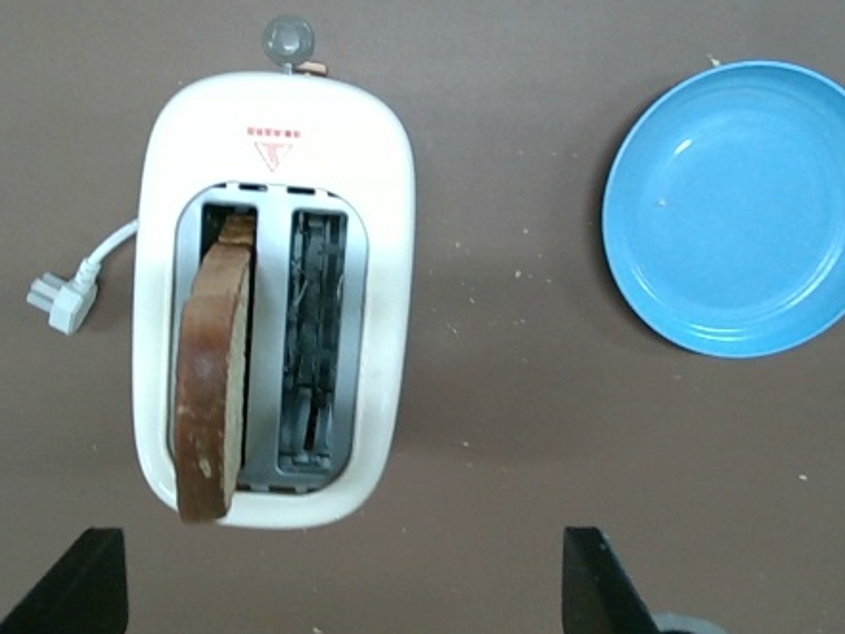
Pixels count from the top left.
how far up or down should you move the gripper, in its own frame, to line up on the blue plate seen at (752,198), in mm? The gripper should go 76 mm up.
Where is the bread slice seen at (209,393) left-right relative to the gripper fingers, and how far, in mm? It comes to 58 mm left.
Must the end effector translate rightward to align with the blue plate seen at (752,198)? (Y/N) Y.
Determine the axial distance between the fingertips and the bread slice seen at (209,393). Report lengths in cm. Around 11.0 cm forward.
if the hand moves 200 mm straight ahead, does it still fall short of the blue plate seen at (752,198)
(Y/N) Y.
